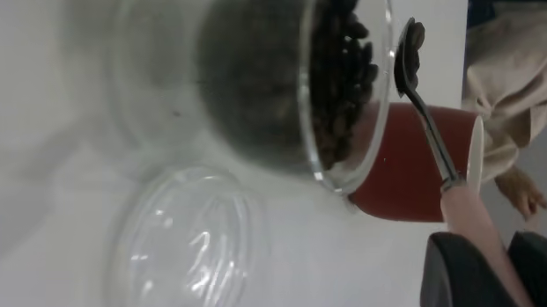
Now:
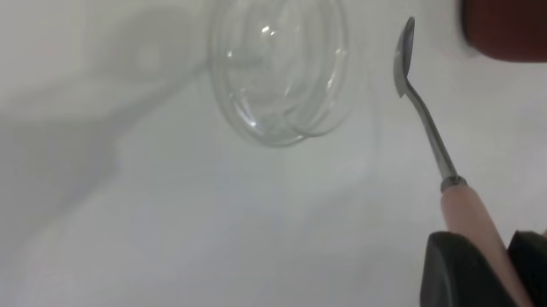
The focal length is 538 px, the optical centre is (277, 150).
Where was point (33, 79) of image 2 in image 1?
out of view
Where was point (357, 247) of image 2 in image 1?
out of view
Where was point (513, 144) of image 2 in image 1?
[392, 280]
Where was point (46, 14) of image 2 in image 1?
out of view
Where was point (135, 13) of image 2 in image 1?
[26, 243]
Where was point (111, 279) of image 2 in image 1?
out of view
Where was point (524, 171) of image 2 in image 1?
[401, 303]
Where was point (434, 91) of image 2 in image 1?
[328, 247]
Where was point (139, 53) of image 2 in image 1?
[29, 289]
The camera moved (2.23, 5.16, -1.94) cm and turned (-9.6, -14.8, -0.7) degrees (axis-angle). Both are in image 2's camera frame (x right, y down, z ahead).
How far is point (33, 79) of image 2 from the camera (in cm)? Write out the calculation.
Match in image 1: out of view, so can't triangulate
Estimated depth ~ 18.4 cm
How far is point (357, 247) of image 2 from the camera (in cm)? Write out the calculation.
Match in image 1: out of view, so can't triangulate
Estimated depth ~ 36.1 cm
